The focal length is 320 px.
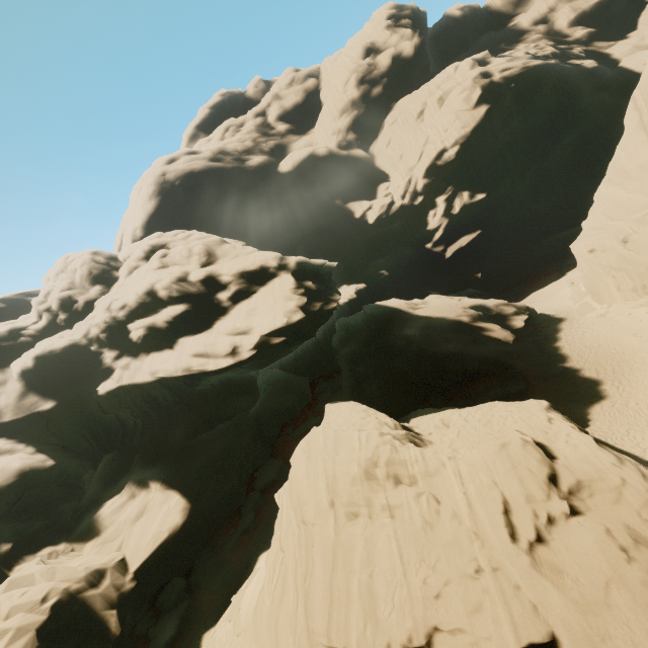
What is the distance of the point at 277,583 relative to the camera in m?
14.6

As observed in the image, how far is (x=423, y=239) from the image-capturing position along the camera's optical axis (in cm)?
6225

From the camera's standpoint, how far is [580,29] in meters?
66.9

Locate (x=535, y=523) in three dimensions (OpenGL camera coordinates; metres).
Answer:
(6.72, -6.37, -10.32)

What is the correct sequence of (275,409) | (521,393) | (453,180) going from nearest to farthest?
(521,393), (275,409), (453,180)

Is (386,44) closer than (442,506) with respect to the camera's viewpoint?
No

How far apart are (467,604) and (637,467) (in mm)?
7976

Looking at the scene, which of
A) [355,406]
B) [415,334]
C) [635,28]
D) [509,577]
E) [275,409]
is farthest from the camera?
[635,28]

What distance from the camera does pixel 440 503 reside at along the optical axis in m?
11.9

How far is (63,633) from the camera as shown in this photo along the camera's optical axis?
1494cm

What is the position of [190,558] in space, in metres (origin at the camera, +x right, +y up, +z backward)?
(-8.91, -15.68, -21.67)

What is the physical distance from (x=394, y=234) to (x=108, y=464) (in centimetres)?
5824

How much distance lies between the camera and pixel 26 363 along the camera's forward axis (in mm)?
27828

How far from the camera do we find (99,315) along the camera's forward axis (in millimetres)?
29250

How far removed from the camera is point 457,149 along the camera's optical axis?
55.3 metres

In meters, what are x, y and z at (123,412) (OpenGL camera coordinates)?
(-17.94, -7.91, -28.92)

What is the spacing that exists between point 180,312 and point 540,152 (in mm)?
64179

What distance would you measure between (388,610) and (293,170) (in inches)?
3041

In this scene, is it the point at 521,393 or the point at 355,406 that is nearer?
the point at 355,406

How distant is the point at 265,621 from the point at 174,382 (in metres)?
17.0

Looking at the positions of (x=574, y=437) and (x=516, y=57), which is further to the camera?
(x=516, y=57)

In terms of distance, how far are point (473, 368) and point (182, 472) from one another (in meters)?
26.3

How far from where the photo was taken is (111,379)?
27.2 meters
